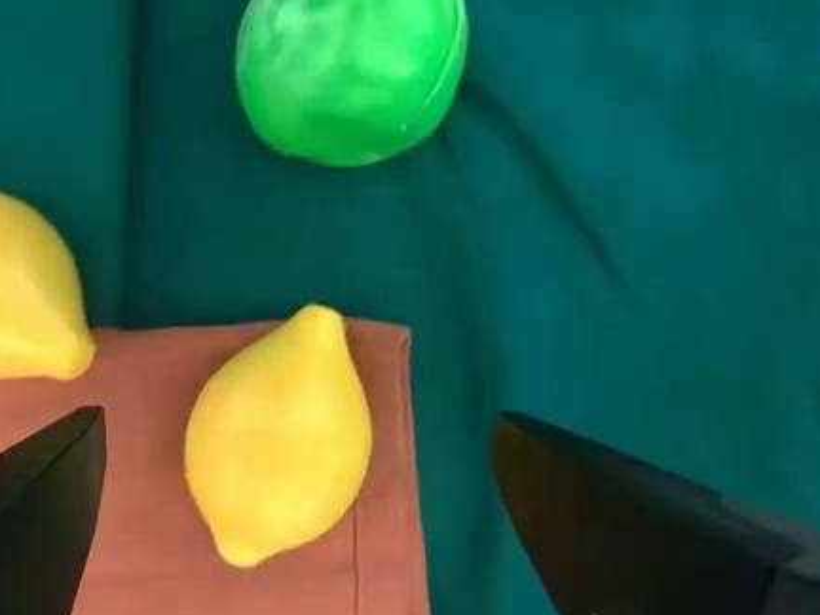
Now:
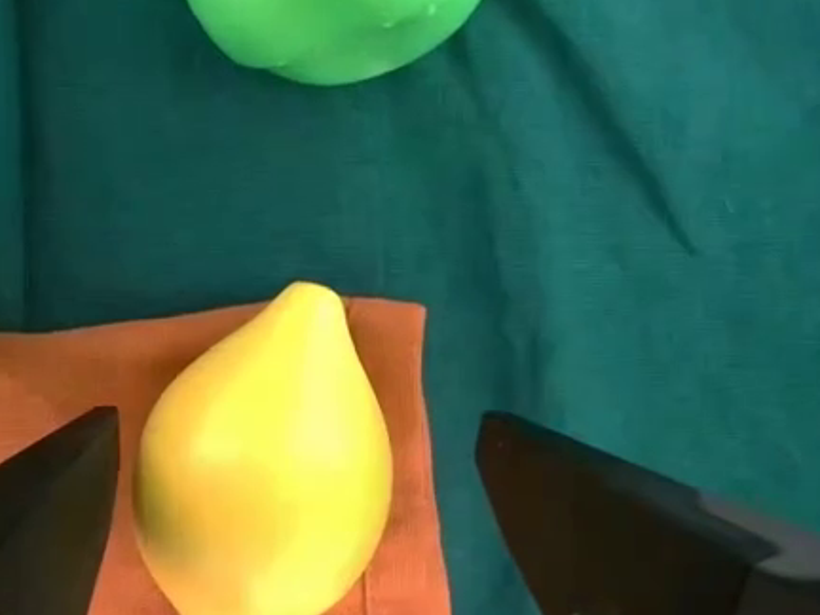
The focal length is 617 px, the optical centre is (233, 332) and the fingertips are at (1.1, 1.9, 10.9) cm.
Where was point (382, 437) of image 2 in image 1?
[366, 420]
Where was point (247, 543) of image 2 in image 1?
[264, 490]
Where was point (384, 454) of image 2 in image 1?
[367, 432]
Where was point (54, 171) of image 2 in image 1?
[148, 217]
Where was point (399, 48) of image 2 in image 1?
[388, 147]
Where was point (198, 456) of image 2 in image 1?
[231, 425]
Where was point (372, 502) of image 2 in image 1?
[356, 466]
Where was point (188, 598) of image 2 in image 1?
[220, 525]
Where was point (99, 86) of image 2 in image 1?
[182, 162]
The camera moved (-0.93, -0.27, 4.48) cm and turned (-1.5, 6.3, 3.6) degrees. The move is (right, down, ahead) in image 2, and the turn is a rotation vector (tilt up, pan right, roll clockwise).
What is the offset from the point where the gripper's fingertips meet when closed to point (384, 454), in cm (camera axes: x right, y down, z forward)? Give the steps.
Same point in image 1: (367, 432)
Lens distortion: small
Without the rotation = (367, 432) rotated by (1.5, -6.3, -3.6) degrees = (302, 408)
Shift in x = 302 - 384 = -82 px
Pixels from centre = 302 - 233 = 69 px
Depth = (focal length × move right - pixels from centre × move ahead) / shift = (617 × (-0.93) - 69 × 4.48) / (-82) = (-573.81 - 309.12) / (-82) = -882.93 / (-82) = 10.8 cm
Right of the camera = (x - centre x) × depth / focal length = (384 - 233) × 10.8 / 617 = 2.6 cm
Down from the camera = (y - centre y) × depth / focal length = (454 - 332) × 10.8 / 617 = 2.1 cm
Offset = (right, down, depth) - fingertips = (2.6, 2.1, 10.8) - (1.1, 1.9, 10.9) = (1.5, 0.2, -0.1) cm
Is that point where the fingertips would close? yes
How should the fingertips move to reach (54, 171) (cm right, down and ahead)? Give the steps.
Same point in image 1: (148, 217)
Lens distortion: small
Without the rotation = (148, 217) rotated by (1.5, -6.3, -3.6) degrees = (69, 205)
Shift in y = 205 - 171 = 34 px
Pixels from centre = 205 - 332 = -127 px
Depth = (focal length × move down - pixels from centre × move ahead) / shift = (617 × (-0.27) - (-127) × 4.48) / 34 = (-166.59 - (-568.96)) / 34 = 402.37 / 34 = 11.8 cm
Right of the camera = (x - centre x) × depth / focal length = (54 - 233) × 11.8 / 617 = -3.4 cm
Down from the camera = (y - centre y) × depth / focal length = (171 - 332) × 11.8 / 617 = -3.1 cm
Offset = (right, down, depth) - fingertips = (-3.4, -3.1, 11.8) - (1.1, 1.9, 10.9) = (-4.5, -5.0, 0.9) cm
Is that point where the fingertips would close? no
